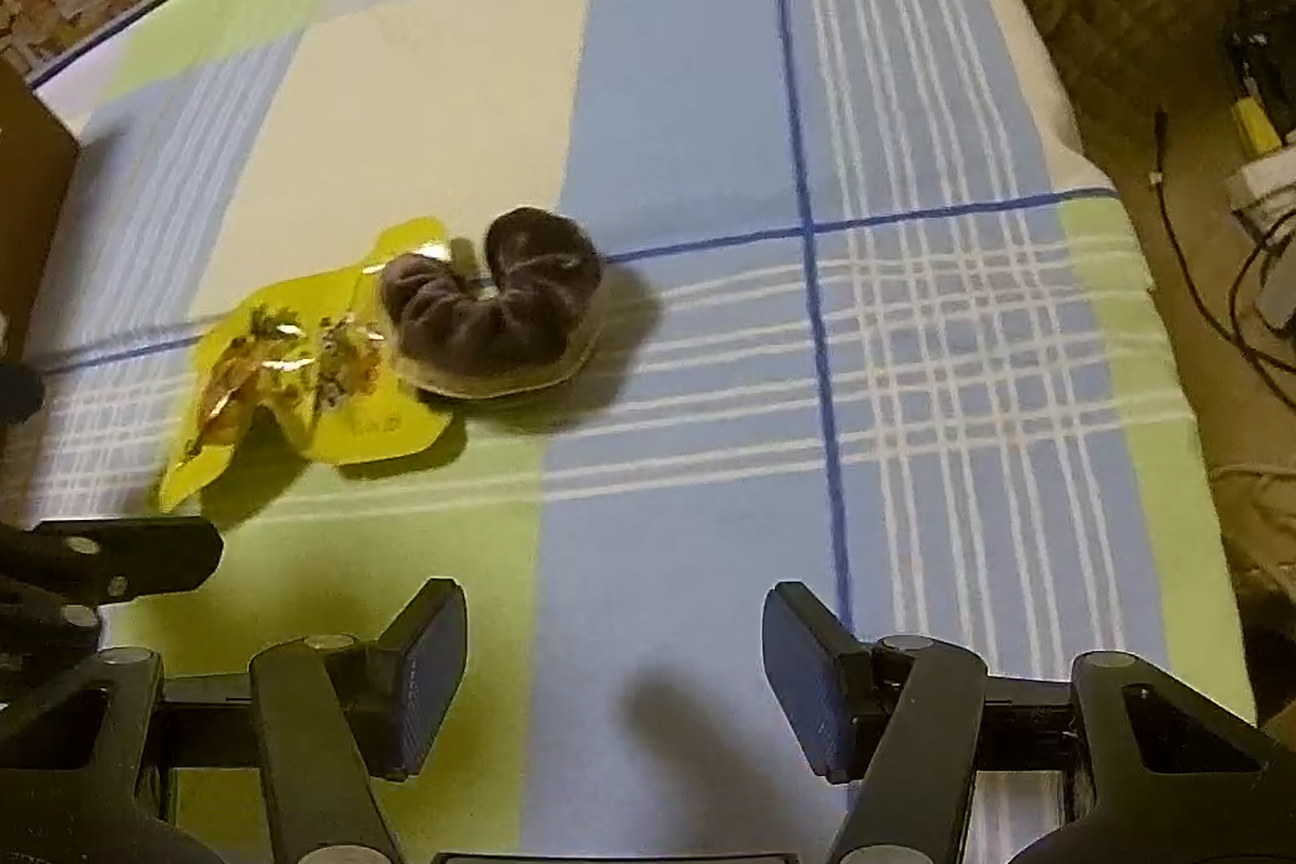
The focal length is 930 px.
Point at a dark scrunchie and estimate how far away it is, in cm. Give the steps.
Pixel: (468, 336)
Endpoints: (397, 343), (600, 261)
Size in the image = √((600 - 397)² + (343 - 261)²) = 219 px
Physical size ≈ 5.7 cm
Distance = focal length × physical size / size in the image = 930 × 5.7 / 219 = 24.2 cm
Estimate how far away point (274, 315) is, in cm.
29.2
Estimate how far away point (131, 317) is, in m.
0.333
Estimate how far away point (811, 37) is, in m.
0.297
